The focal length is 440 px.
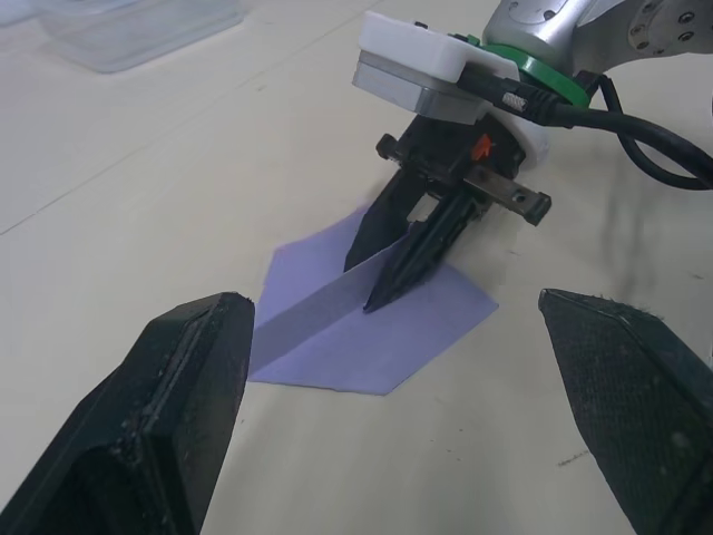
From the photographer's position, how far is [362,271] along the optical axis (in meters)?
0.212

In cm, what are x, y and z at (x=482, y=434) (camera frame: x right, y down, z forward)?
(5.1, 6.8, 17.7)

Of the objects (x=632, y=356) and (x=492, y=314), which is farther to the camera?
(x=492, y=314)

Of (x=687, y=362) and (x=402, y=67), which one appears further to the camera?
(x=402, y=67)

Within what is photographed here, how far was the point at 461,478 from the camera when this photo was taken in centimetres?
16.5

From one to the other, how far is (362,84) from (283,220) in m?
0.113

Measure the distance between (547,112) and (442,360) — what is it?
114 millimetres

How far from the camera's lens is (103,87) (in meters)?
0.400

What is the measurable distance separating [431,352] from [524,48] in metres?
0.143

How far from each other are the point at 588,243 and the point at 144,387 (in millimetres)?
247

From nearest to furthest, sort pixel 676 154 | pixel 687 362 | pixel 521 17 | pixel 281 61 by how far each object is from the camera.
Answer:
1. pixel 687 362
2. pixel 676 154
3. pixel 521 17
4. pixel 281 61

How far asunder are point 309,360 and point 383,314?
0.043 m

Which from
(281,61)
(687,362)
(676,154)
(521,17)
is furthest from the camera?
(281,61)

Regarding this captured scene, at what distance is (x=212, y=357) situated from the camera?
0.070 meters

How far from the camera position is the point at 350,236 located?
24.8 cm

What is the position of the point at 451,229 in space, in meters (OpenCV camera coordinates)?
(0.044, -0.018, 0.206)

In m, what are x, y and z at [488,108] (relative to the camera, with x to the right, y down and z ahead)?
(0.056, -0.068, 0.187)

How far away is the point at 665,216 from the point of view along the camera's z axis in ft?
0.845

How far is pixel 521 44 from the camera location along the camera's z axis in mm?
192

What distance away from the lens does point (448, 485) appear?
0.163m

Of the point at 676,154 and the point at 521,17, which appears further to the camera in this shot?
the point at 521,17

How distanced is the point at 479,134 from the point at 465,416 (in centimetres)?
12.1

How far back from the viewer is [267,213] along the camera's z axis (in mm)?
265
